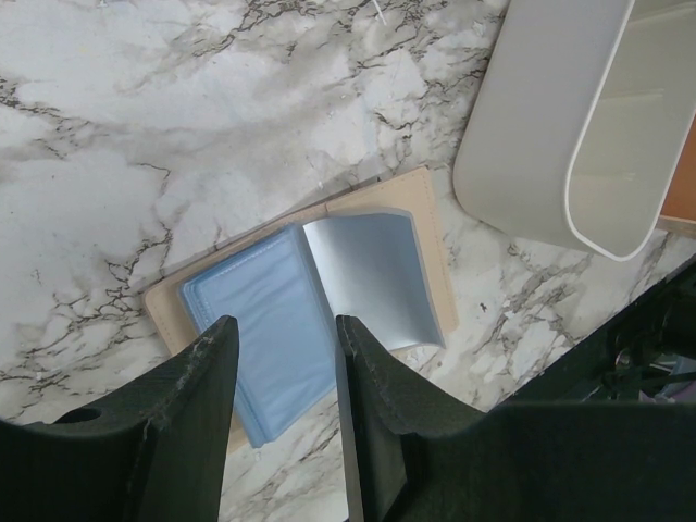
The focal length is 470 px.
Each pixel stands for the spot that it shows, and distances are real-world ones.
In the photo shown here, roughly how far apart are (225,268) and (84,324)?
65 mm

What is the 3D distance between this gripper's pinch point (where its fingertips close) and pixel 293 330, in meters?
0.09

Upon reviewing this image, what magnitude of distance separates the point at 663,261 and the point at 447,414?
525mm

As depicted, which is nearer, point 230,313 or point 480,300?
point 230,313

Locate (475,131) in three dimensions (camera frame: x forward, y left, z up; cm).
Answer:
(28.5, -7.5, 7.7)

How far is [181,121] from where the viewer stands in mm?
200

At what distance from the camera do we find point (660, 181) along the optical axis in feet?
0.96

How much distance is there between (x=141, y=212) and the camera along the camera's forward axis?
198 mm

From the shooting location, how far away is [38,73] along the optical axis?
167 mm

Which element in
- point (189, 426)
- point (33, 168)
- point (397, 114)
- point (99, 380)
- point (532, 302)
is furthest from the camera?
point (532, 302)

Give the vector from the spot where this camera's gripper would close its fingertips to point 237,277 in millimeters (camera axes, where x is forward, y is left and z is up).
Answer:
(68, 33, 13)

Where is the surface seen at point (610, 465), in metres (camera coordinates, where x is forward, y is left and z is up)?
(0.033, -0.018, -0.014)

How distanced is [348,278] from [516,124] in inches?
4.86

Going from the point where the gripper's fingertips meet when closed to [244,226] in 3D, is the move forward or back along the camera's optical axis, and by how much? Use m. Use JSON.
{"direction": "forward", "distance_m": 0.080}

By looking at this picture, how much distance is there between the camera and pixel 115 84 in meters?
0.18

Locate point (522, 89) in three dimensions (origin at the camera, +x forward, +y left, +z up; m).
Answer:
(0.265, -0.095, 0.094)

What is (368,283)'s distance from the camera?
257 mm

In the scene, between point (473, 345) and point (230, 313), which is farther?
point (473, 345)

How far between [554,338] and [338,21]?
313mm

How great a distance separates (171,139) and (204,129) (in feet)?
0.05

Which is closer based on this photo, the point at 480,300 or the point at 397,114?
the point at 397,114

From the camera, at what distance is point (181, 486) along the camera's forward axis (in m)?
0.08

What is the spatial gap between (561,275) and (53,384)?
36.7 centimetres

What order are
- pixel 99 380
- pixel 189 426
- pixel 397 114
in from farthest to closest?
pixel 397 114 → pixel 99 380 → pixel 189 426

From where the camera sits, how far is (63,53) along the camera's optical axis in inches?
6.71

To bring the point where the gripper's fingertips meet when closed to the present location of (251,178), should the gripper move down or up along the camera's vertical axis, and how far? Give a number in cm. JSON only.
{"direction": "up", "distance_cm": 6.0}

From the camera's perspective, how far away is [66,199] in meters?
0.18
